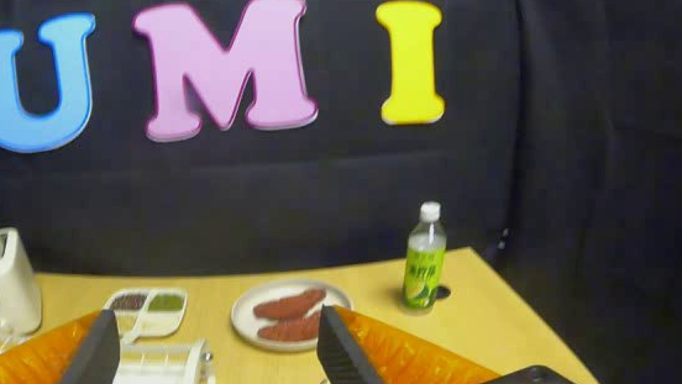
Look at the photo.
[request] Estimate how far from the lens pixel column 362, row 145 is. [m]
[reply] Depth: 0.871 meters.
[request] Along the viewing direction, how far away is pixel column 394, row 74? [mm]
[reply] Estimated at 844 millimeters.
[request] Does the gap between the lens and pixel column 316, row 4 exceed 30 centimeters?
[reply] Yes
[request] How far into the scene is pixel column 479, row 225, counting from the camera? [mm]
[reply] Approximately 1060 millimeters.
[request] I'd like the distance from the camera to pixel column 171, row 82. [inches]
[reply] Looks like 27.8 inches.
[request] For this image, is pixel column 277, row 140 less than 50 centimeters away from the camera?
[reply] No
